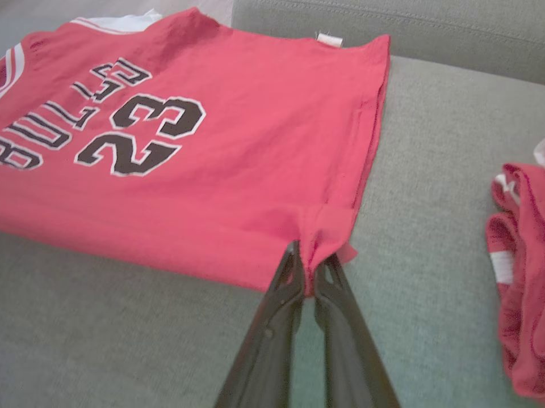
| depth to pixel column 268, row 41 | 0.311 m |
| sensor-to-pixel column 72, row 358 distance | 0.171 m |
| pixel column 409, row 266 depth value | 0.162 m |
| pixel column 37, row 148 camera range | 0.243 m |
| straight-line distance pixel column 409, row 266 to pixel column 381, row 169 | 0.075 m |
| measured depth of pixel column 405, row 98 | 0.241 m |
